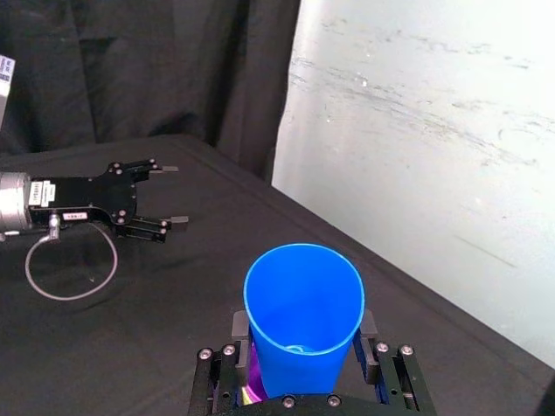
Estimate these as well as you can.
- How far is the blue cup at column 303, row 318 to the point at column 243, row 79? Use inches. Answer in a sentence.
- The distance of the blue cup at column 303, row 318 from the point at column 243, row 79 is about 30.3 in.
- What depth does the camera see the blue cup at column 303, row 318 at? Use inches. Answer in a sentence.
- The z-distance from the camera to the blue cup at column 303, row 318 is 8.0 in.
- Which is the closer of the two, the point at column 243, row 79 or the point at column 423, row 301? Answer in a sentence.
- Measured from the camera, the closer of the point at column 243, row 79 and the point at column 423, row 301 is the point at column 423, row 301.
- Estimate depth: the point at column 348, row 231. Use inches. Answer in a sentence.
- The scene depth at the point at column 348, row 231 is 36.3 in.
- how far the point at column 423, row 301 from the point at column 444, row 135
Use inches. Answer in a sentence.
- Taking depth into account, the point at column 423, row 301 and the point at column 444, row 135 are 14.4 in apart.
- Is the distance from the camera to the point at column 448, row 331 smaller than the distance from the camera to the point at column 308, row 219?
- Yep
